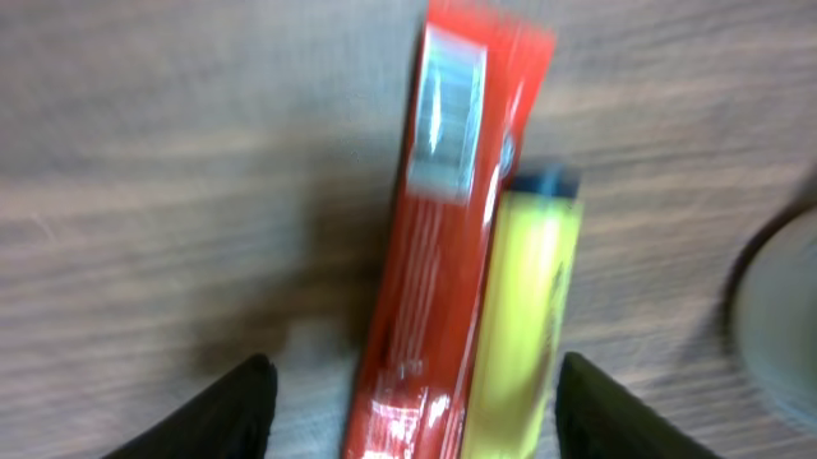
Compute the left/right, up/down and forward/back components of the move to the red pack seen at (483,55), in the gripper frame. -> Right by 1.8 cm, up by 6.6 cm and forward by 3.5 cm
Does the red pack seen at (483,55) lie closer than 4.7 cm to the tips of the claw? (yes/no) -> No
